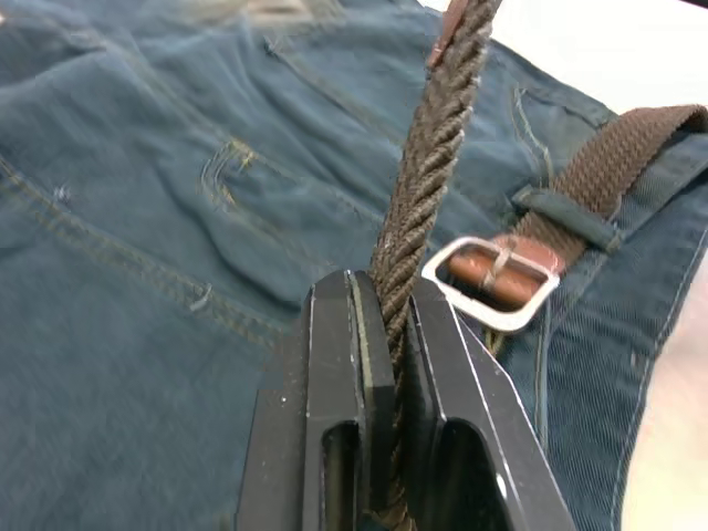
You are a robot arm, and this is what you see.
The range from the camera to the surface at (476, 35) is 7.9 centimeters.
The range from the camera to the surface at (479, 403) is 5.9 centimeters.
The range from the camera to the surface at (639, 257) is 20.4 centimeters.
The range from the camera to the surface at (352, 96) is 27.5 centimeters.
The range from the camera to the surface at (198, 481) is 13.1 centimeters.
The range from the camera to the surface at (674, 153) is 22.8 centimeters.
